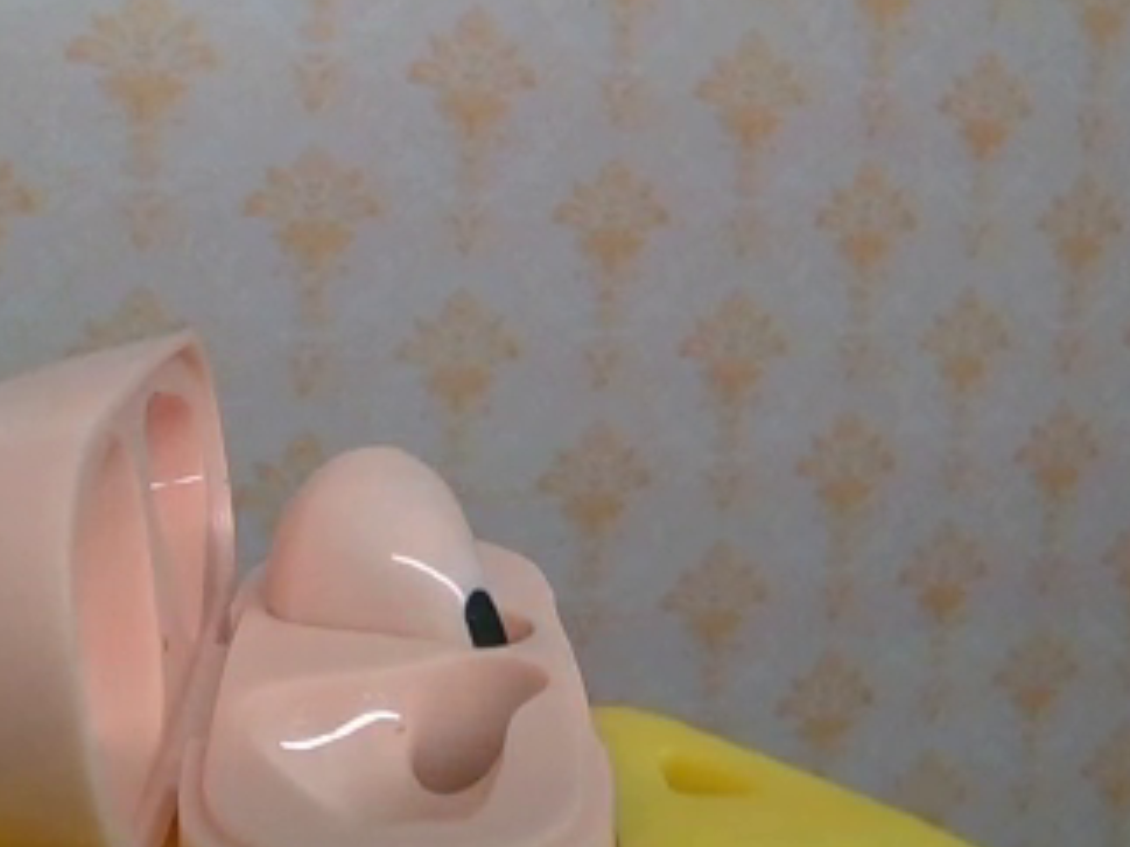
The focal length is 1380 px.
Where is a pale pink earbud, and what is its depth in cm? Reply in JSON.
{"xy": [372, 554], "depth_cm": 8.0}
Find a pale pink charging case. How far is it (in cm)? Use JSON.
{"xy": [29, 684], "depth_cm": 5.6}
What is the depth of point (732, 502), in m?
0.671
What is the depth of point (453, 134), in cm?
59.8
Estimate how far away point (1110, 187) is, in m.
0.733
